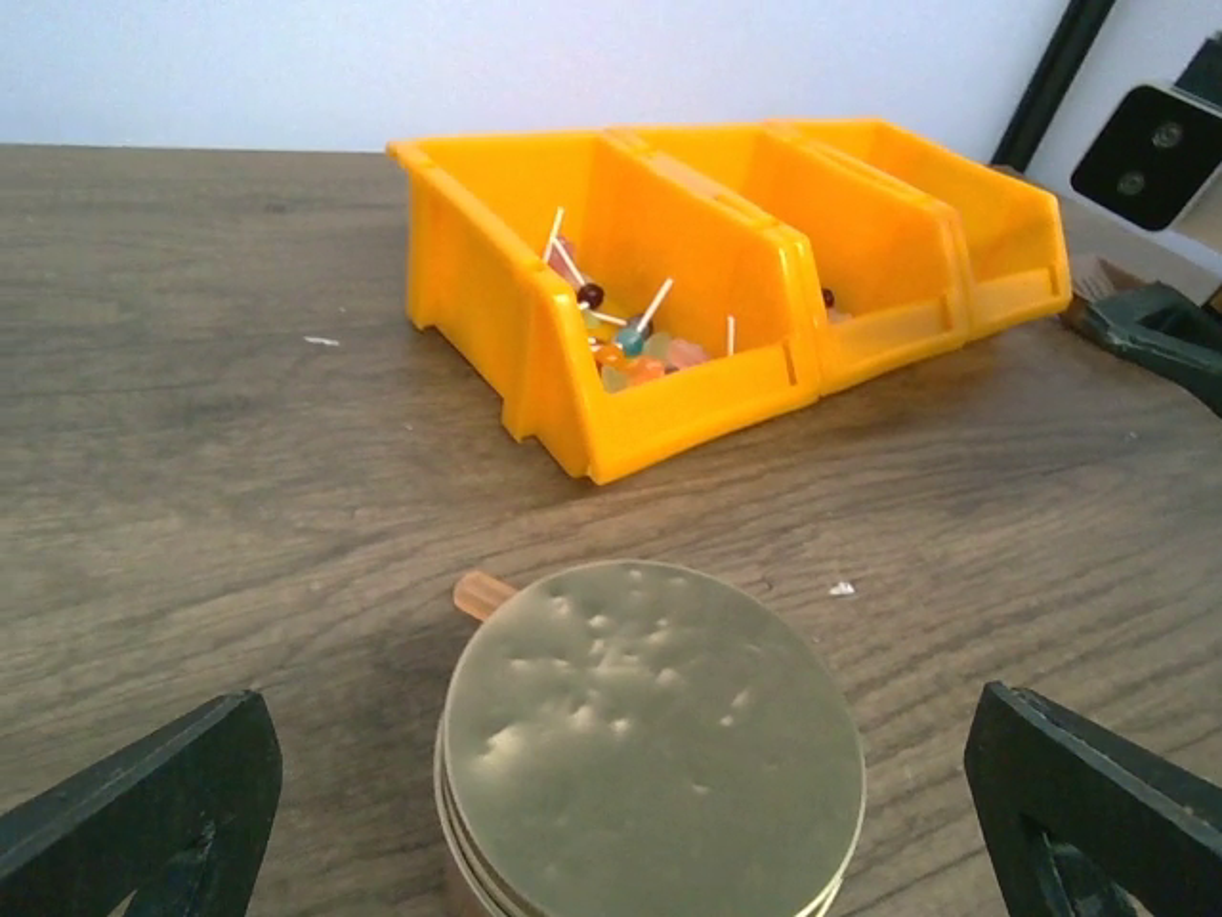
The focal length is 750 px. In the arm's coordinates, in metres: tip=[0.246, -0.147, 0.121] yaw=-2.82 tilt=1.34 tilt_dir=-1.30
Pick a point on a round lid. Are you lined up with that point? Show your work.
Round lid: at (652, 746)
Going straight down, the gripper lands at: (579, 872)
Error right in the image ≈ 0.013 m
Error up in the image ≈ 0.024 m
Image right, in the arm's axes = (cos(yaw), sin(yaw)) = (cos(-2.82), sin(-2.82)) = (-0.949, -0.316)
Image up, in the arm's axes = (-sin(yaw), cos(yaw)) = (0.316, -0.949)
Move = error right * image right + error up * image up = 0.013 * (-0.949, -0.316) + 0.024 * (0.316, -0.949) = (-0.005, -0.027) m
Target = tip + move = (0.246, -0.147) + (-0.005, -0.027) = (0.241, -0.174) m
Distance to move = sqrt((-0.005)^2 + (-0.027)^2) = 0.027 m
Lined up (within 0.02 m)? 0.027 >= 0.02, so no
